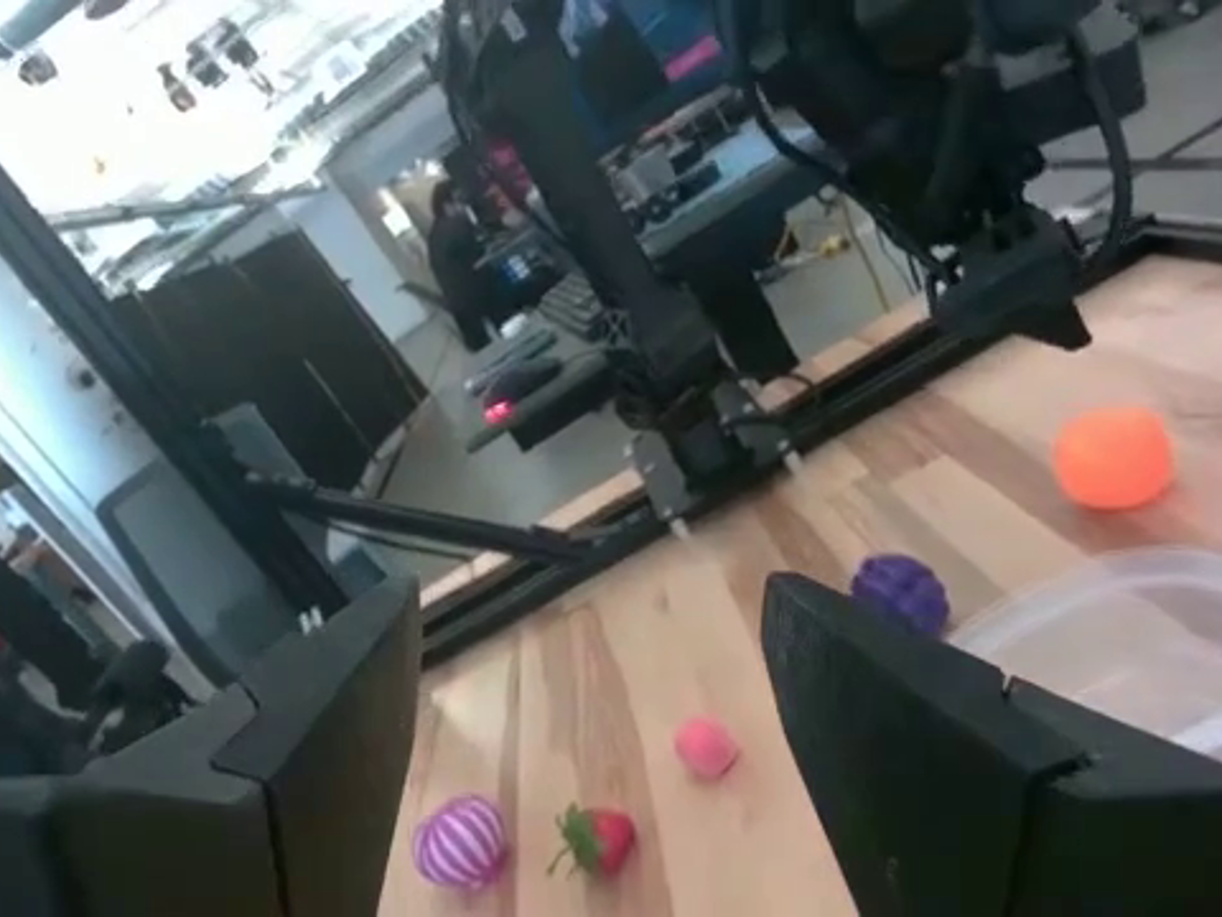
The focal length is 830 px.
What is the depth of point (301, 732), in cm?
6.5
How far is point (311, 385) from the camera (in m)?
4.587
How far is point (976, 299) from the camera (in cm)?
34.2
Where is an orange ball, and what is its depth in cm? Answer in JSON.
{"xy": [1111, 459], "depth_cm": 42.5}
